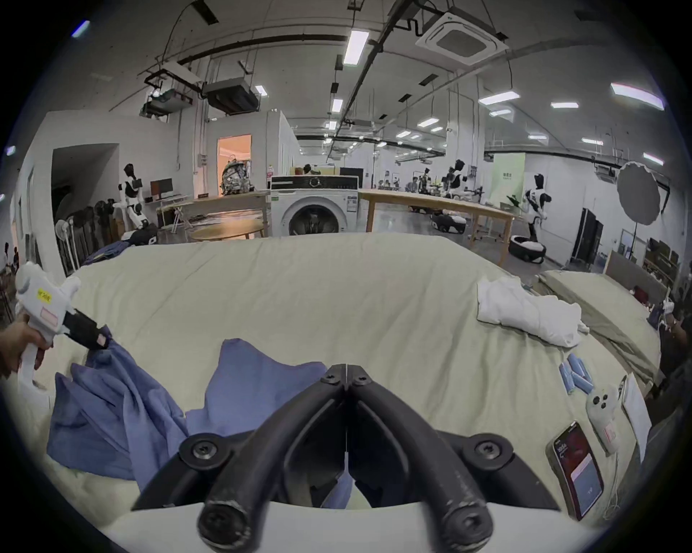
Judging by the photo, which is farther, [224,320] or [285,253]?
[285,253]

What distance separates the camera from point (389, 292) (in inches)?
17.63

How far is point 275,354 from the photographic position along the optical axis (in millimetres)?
280

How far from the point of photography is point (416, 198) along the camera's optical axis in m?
1.370

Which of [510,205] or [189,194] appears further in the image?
[189,194]

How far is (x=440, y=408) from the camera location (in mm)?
202

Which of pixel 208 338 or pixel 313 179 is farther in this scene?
pixel 313 179

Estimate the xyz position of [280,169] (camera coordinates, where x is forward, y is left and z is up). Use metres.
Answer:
(5.610, 2.027, 3.333)

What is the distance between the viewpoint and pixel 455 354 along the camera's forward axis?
28.0 cm

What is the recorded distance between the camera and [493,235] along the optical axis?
3.884 m

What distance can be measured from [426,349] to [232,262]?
56.8 centimetres

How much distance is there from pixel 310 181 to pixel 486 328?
4.105 feet

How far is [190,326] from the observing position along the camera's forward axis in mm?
305

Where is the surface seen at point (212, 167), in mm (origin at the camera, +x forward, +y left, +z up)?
(4822, 4078, 3348)

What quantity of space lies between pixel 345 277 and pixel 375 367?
275 millimetres

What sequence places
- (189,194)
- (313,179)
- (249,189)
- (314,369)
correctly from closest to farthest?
(314,369) < (313,179) < (249,189) < (189,194)

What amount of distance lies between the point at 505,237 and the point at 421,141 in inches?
262.46

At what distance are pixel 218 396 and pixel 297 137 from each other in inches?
344.18

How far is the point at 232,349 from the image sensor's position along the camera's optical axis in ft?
0.869

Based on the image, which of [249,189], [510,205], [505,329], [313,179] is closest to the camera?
[505,329]

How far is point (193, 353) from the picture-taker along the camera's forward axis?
0.254 meters

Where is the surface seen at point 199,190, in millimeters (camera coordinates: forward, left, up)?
(4636, 4277, 2520)

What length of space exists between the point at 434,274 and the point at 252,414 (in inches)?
20.86
